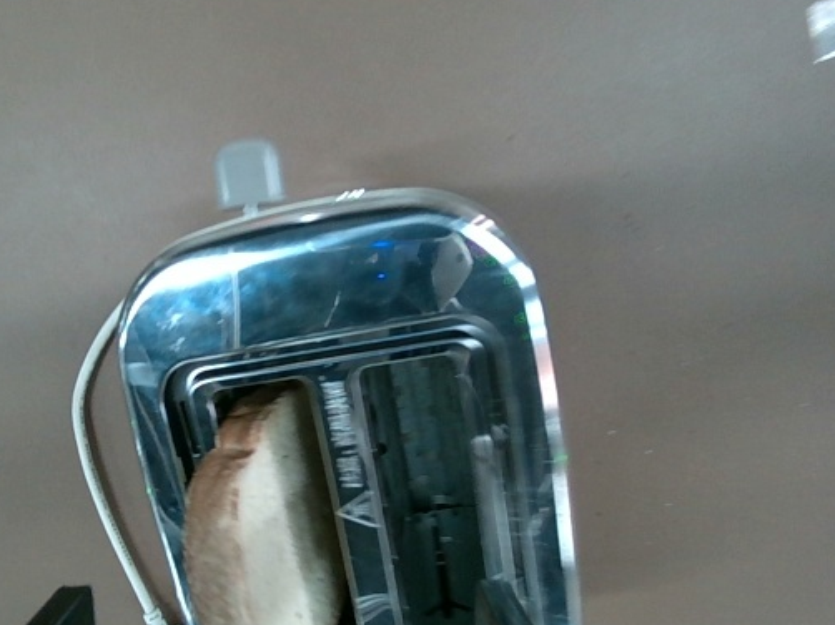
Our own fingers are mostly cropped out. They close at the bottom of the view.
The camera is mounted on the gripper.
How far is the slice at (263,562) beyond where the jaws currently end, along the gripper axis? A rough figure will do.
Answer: 2 in
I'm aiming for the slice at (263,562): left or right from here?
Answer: left
